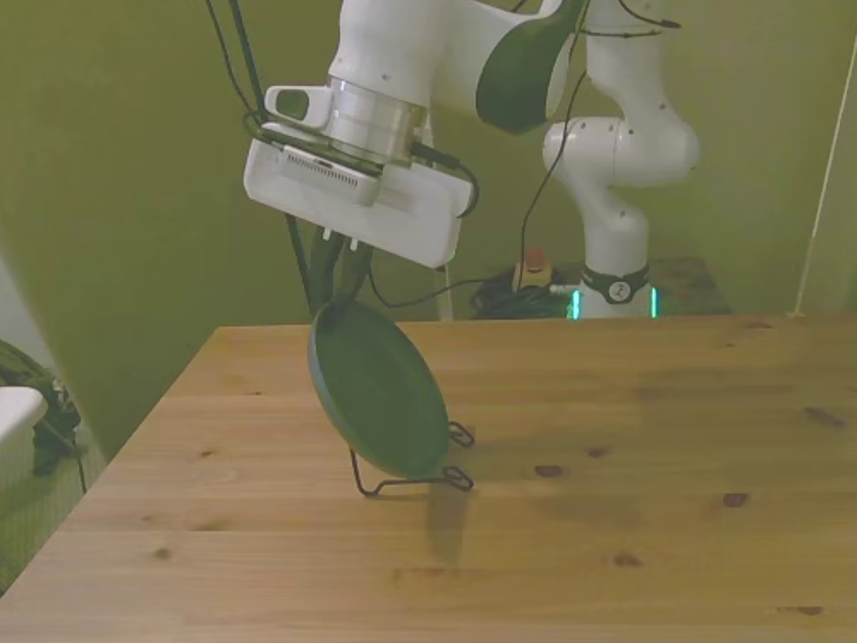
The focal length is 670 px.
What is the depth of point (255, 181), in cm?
59.5
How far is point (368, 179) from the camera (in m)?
0.58
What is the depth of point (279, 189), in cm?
59.3
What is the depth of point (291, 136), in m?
0.57
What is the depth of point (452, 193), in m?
0.56
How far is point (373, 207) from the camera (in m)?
0.58
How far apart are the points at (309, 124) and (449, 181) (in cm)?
12.3
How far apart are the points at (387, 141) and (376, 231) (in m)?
0.08
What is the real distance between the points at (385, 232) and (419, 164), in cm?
6.6
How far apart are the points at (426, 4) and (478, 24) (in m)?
0.07
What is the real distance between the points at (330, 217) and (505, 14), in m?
0.23
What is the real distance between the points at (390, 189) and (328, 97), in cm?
8.6
